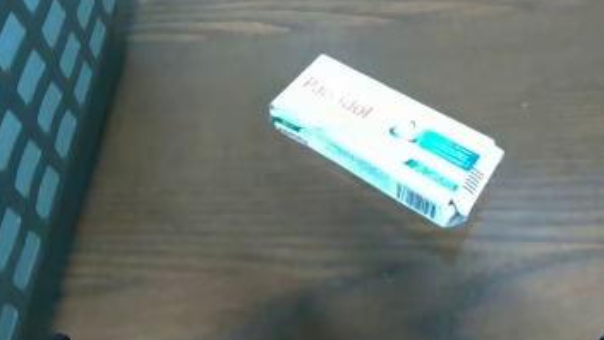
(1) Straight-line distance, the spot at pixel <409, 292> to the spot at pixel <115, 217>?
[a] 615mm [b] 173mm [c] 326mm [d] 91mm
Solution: [b]
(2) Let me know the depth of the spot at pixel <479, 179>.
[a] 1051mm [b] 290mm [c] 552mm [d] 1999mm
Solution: [b]
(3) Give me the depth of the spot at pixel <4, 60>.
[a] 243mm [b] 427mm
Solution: [a]
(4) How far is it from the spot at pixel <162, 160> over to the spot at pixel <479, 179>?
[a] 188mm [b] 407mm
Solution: [a]
